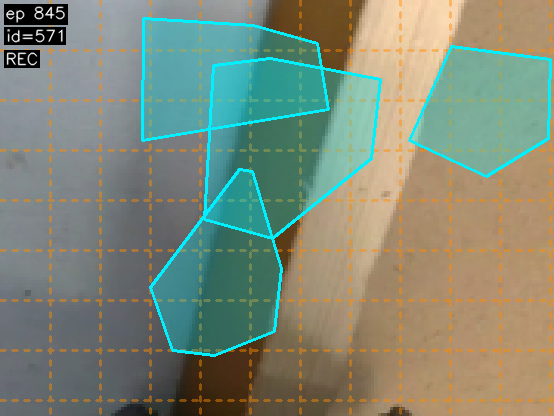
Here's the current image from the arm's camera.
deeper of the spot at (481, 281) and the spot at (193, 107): the spot at (481, 281)
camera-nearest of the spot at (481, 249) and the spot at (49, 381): the spot at (49, 381)
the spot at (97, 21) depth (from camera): 11.1 centimeters
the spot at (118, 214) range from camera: 12.4 centimeters
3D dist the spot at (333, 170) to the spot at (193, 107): 2.0 centimeters
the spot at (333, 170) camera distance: 11.8 centimeters
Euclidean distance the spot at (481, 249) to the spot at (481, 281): 0.7 centimeters
